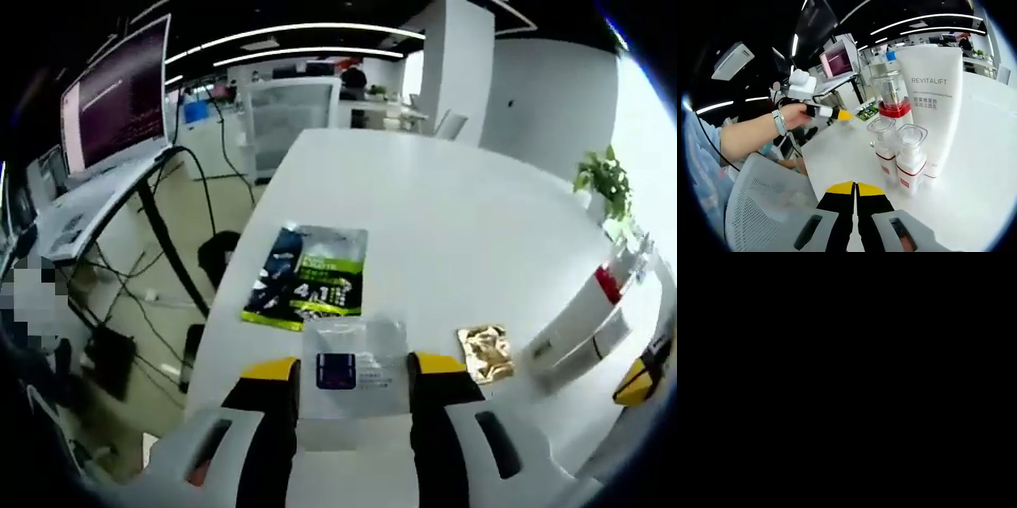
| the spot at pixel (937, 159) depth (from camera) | 99 millimeters |
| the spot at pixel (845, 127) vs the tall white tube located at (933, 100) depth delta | 330 millimeters |
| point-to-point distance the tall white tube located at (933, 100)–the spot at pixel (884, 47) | 5295 millimeters |
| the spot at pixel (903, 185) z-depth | 127 millimeters |
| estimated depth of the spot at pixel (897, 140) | 93 millimeters |
